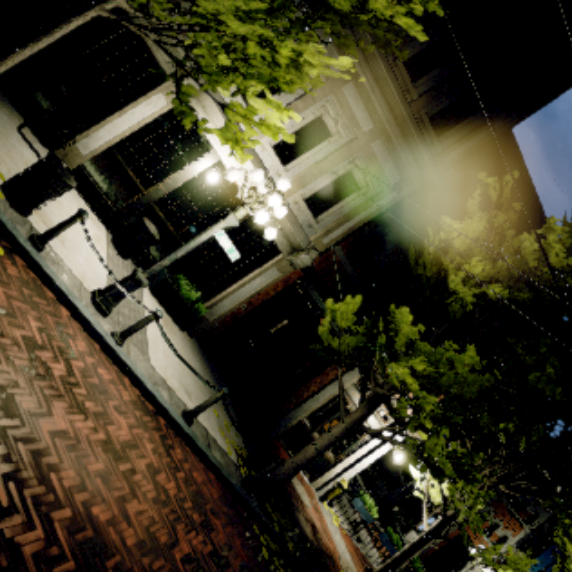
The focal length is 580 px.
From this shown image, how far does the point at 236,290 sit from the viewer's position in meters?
14.4

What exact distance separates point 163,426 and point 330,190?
6942mm

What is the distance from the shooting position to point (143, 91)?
12148mm

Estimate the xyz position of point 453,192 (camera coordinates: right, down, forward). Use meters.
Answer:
(4.62, -2.62, 15.60)

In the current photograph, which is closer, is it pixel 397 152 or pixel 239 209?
pixel 239 209

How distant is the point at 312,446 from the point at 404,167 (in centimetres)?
681

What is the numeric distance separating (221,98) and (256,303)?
5.45 m

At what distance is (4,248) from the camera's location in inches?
310

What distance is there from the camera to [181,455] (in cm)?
989

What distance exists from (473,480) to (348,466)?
24.3ft

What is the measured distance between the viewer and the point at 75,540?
5906 millimetres

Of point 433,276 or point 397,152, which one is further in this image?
point 397,152

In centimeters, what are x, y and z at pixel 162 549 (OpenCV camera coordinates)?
(-143, 298, 746)

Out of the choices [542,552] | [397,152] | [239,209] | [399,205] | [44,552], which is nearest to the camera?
[44,552]

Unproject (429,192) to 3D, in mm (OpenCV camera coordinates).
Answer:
(3675, -2431, 14450)

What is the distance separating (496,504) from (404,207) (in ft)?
108

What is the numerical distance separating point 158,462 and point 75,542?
2.92m

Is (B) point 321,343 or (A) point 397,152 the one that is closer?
(A) point 397,152

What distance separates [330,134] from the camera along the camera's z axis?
44.2ft

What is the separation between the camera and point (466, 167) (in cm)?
1515

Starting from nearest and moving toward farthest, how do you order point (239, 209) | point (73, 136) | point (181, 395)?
1. point (239, 209)
2. point (181, 395)
3. point (73, 136)

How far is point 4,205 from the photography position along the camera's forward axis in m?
8.28

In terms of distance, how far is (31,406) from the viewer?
642 centimetres
